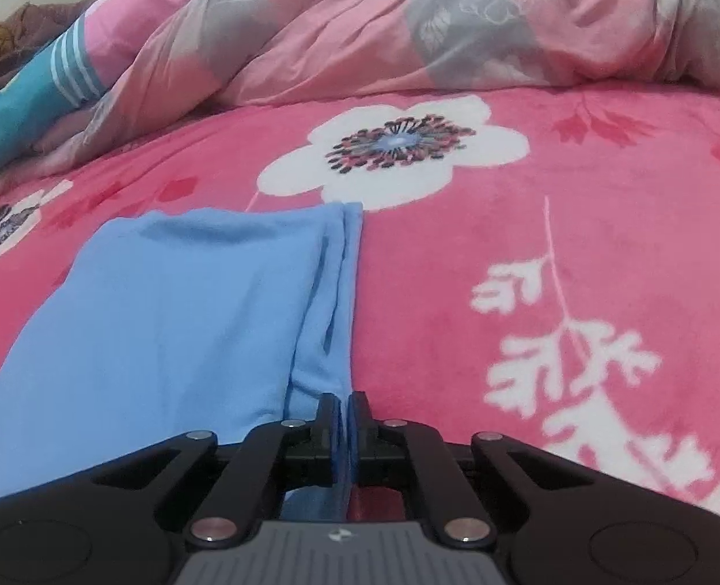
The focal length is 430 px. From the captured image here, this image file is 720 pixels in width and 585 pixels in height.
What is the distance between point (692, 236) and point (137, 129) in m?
0.744

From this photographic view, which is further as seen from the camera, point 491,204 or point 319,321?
point 491,204

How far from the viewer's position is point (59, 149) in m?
0.612

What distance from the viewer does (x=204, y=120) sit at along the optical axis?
61.3 centimetres

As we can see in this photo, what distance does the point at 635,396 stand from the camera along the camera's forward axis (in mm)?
138

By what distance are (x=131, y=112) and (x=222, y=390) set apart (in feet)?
2.040

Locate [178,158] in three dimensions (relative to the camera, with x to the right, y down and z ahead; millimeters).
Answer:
(-230, -173, 498)

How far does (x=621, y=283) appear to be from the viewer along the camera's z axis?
0.188 metres

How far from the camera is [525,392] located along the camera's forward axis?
0.500 ft

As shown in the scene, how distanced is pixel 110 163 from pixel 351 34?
1.341ft

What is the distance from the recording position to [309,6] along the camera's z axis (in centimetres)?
57.0

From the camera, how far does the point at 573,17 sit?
0.398m

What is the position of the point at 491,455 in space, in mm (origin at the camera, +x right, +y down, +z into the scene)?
(27, 33, 80)

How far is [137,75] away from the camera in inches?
21.24

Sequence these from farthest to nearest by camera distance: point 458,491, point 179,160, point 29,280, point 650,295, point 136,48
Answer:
point 136,48 > point 179,160 > point 29,280 > point 650,295 > point 458,491

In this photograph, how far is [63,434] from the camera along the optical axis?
145mm

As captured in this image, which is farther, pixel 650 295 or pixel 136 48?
pixel 136 48

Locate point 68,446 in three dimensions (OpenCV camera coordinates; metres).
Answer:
(-0.120, 0.064, 0.139)

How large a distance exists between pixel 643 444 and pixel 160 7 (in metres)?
0.811

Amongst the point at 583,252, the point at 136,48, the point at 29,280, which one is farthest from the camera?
the point at 136,48

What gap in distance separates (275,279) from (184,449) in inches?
5.74

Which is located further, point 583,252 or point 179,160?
point 179,160

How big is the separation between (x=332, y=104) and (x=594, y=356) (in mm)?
471
